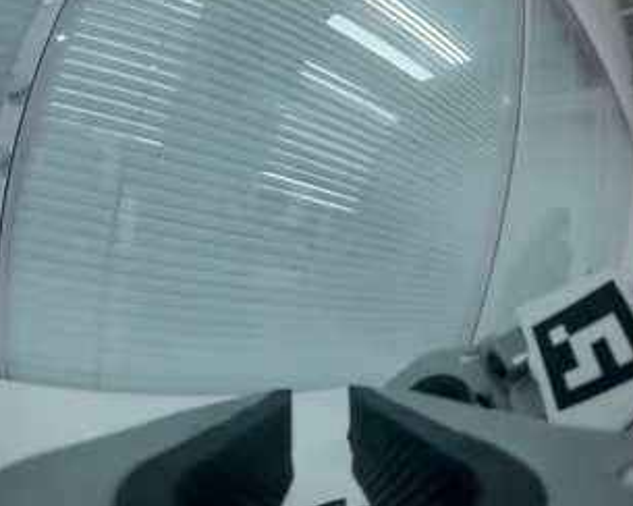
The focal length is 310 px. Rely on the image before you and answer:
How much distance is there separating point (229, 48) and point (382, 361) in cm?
74.4

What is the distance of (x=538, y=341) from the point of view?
0.482 ft

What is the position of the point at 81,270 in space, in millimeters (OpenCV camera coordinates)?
(-345, 29, 396)

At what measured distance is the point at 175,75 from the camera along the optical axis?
0.414 m

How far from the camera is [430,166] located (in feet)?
2.368

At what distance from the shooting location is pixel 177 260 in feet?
1.539

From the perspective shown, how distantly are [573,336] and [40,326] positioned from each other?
0.594 meters

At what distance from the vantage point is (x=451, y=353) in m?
0.213

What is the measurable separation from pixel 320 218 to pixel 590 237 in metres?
1.835

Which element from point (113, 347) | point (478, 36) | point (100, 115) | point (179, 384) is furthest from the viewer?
point (478, 36)

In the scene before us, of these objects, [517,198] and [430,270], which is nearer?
[430,270]

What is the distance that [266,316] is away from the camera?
0.566 m

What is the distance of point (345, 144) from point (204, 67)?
0.294 meters

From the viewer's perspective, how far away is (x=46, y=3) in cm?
27.8

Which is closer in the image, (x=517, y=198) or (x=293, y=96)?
(x=293, y=96)

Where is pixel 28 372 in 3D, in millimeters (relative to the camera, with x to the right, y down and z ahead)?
(-442, 191, 363)

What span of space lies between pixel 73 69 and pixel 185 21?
188mm

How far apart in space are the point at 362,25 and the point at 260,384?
760 millimetres

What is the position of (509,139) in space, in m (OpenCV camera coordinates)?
(0.627, -0.360, 0.894)

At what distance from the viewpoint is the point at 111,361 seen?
43.4 cm

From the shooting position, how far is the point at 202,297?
1.640ft

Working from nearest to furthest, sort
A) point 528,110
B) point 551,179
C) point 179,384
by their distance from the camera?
point 179,384, point 528,110, point 551,179

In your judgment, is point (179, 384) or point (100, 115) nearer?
point (100, 115)
